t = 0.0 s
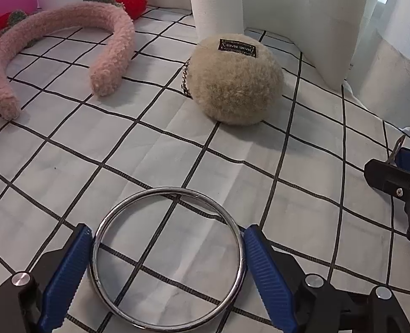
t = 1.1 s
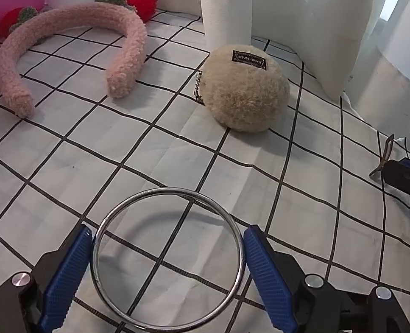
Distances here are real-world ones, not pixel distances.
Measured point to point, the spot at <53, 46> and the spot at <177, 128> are 7 inches apart.
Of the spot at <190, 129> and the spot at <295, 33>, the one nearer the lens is the spot at <190, 129>.
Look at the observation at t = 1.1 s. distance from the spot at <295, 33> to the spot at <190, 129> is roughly 8 inches
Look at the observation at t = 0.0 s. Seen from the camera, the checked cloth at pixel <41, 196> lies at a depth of 5 inches.
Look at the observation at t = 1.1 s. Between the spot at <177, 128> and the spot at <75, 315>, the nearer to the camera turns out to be the spot at <75, 315>.
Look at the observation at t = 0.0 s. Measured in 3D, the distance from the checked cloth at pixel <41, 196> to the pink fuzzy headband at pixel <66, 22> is 8 inches.
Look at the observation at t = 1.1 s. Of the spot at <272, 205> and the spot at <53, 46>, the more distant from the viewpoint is the spot at <53, 46>.
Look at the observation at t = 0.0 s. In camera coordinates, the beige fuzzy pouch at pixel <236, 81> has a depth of 6 inches.
